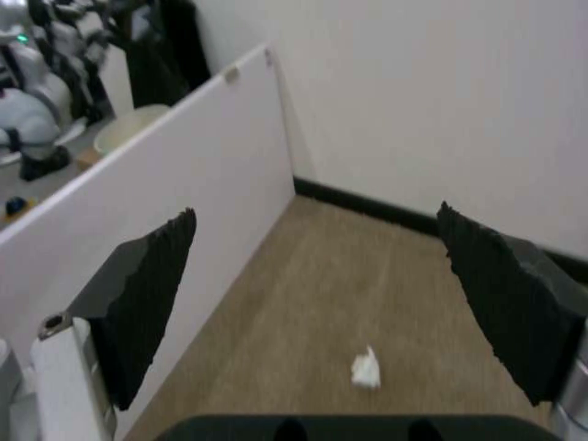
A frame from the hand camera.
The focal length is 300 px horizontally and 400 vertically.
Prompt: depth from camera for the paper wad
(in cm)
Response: About 61.5 cm

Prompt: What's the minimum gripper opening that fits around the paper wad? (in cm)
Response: About 6.0 cm

